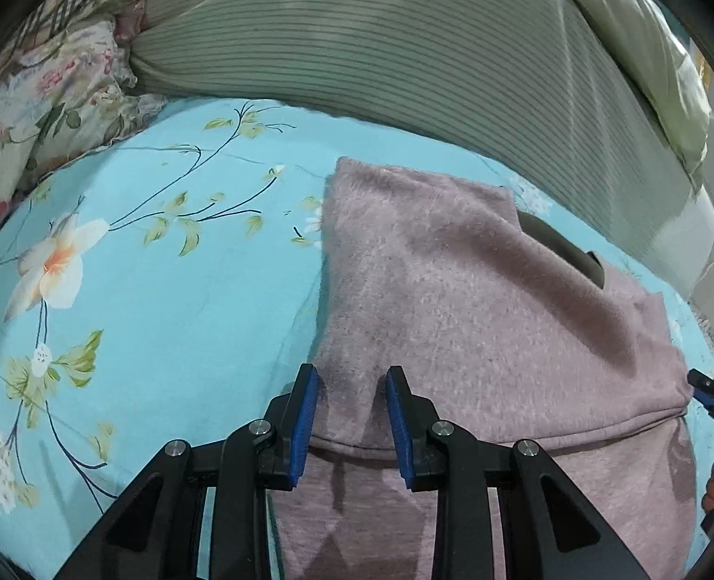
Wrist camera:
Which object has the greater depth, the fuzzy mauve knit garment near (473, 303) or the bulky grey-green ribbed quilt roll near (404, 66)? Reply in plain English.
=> The bulky grey-green ribbed quilt roll is further away.
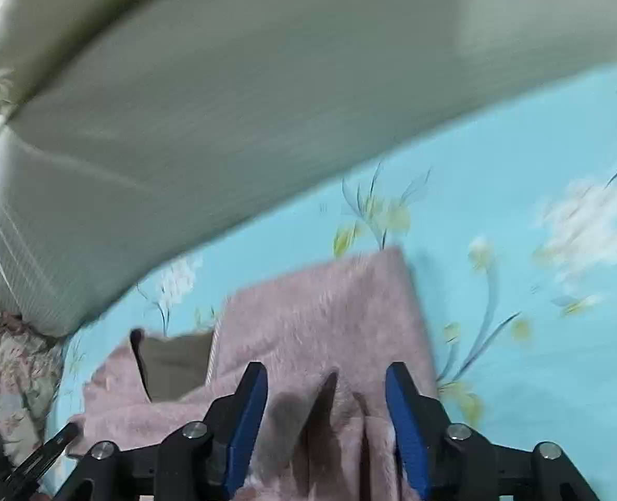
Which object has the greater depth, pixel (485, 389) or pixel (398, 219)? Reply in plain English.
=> Pixel (398, 219) is further away.
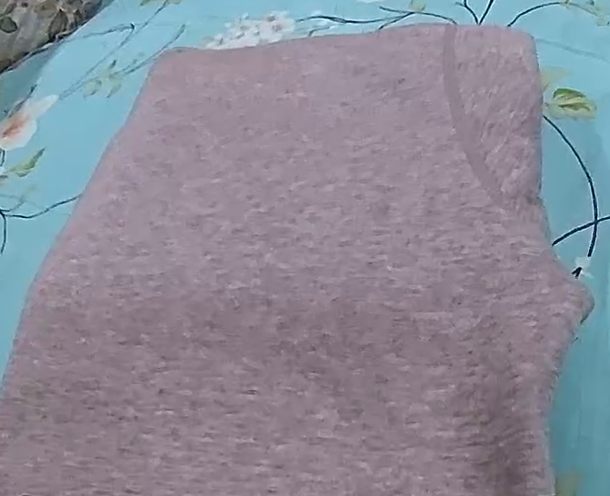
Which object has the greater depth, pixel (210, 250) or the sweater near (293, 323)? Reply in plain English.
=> Pixel (210, 250) is further away.
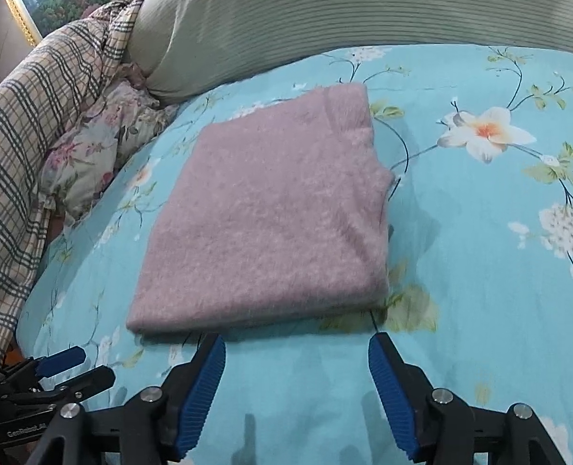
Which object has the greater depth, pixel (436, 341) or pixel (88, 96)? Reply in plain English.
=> Pixel (88, 96) is further away.
